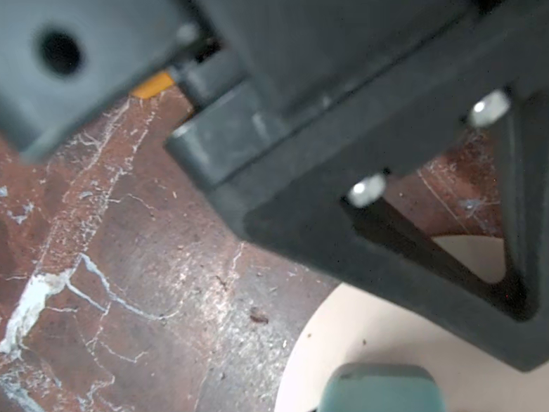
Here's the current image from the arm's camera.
How far away from the viewer does the spot at pixel (521, 325) sit? Report lengths in cm.
9.2 centimetres
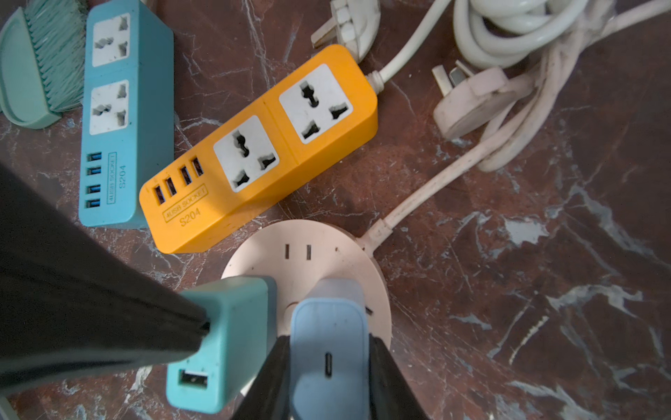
How far away from the viewer does the round pink socket at (326, 251) sit? Report lengths in cm.
12.9 centimetres
